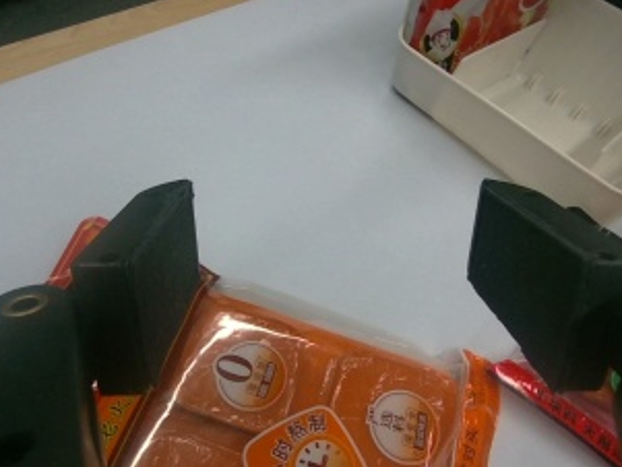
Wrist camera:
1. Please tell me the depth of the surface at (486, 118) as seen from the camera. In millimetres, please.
338
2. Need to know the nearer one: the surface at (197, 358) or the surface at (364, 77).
surface at (197, 358)
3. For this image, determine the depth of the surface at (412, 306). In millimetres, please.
284
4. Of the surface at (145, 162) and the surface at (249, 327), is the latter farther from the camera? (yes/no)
No.
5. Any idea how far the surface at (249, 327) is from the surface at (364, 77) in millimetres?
275
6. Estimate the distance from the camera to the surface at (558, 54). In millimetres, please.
403
